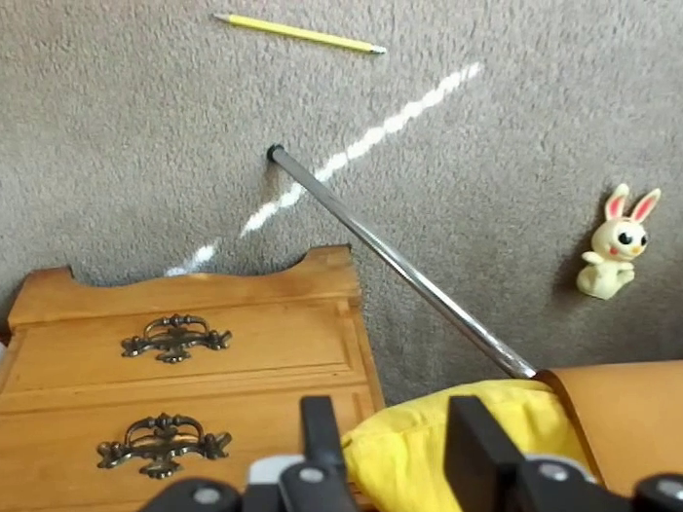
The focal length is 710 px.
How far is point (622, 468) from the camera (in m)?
0.350
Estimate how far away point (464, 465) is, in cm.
15.4
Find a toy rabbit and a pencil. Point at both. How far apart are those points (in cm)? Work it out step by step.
Toy rabbit: pixel (614, 247), depth ≈ 77.1 cm
Pencil: pixel (301, 34), depth ≈ 64.8 cm
Offset in the image plane ≈ 38.5 cm
Depth offset = 77.1 - 64.8 = 12.3 cm
Total distance = sqrt(offset in the image plane^2 + depth offset^2) = sqrt(38.5^2 + 12.3^2) = 40.4 cm
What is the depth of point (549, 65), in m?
0.679
